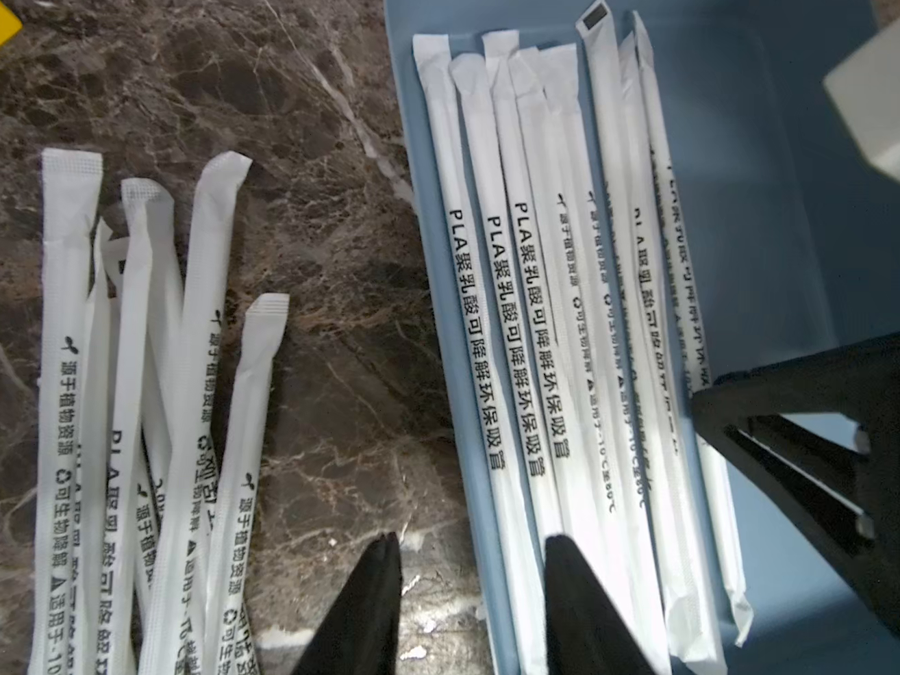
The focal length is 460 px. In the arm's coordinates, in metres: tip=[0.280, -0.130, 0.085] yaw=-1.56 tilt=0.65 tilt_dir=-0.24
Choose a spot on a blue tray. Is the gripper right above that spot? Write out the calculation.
Blue tray: at (810, 237)
Going straight down, the gripper lands at: (426, 477)
Gap right in the picture ≈ 0.170 m
Gap up in the picture ≈ 0.090 m
Picture right, in the arm's axes = (cos(yaw), sin(yaw)) = (cos(-1.56), sin(-1.56)) = (0.011, -1.000)
Picture up, in the arm's axes = (-sin(yaw), cos(yaw)) = (1.000, 0.011)
Move = gap right * picture right + gap up * picture up = 0.170 * (0.011, -1.000) + 0.090 * (1.000, 0.011) = (0.092, -0.169) m
New position = tip + move = (0.280, -0.130) + (0.092, -0.169) = (0.372, -0.299) m
Distance to move = sqrt(0.092^2 + (-0.169)^2) = 0.192 m
Lined up (within 0.02 m)? 0.192 >= 0.02, so no
